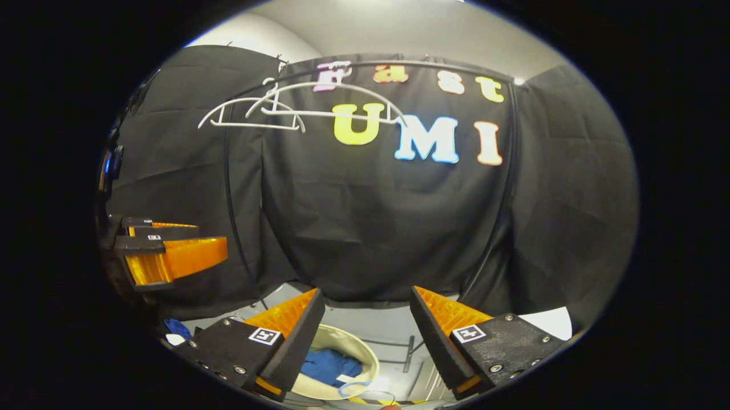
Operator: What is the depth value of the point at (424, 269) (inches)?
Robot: 39.9
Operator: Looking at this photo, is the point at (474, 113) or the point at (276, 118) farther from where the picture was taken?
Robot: point at (276, 118)
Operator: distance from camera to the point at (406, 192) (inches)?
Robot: 37.9
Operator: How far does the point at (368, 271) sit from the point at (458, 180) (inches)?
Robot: 31.6
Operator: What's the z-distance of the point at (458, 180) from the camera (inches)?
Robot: 35.1
